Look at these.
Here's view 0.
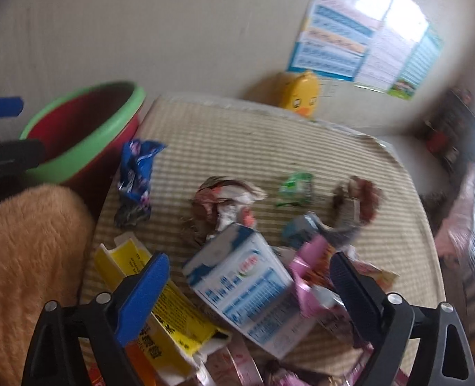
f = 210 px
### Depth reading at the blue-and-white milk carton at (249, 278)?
The depth is 12.1 cm.

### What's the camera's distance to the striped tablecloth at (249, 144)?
The striped tablecloth at (249, 144) sits about 30.3 cm away.

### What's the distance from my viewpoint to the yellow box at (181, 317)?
It's 12.0 cm away.

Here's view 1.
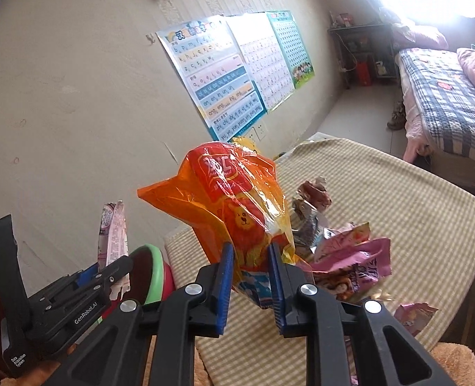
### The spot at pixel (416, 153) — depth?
39.3 cm, roughly.

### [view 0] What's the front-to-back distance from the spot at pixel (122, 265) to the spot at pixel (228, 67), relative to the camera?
Estimated 44.5 cm.

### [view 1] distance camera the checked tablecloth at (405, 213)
The camera is 28.2 cm from the checked tablecloth at (405, 213).

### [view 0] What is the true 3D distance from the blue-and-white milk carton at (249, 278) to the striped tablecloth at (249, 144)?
Best guess: 22.0 cm.

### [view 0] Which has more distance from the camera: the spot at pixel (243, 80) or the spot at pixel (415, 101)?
The spot at pixel (415, 101).

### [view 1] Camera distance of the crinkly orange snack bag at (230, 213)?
It's about 12.9 cm away.

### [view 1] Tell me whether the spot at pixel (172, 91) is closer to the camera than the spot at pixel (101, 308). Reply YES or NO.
NO

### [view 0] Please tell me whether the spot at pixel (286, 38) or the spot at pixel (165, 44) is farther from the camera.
That would be the spot at pixel (286, 38).

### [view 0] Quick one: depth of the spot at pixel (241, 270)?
12.0 cm.

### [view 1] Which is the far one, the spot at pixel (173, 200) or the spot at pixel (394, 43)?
The spot at pixel (394, 43) lies farther out.

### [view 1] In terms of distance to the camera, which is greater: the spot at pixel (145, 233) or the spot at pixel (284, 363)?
The spot at pixel (145, 233) is deeper.

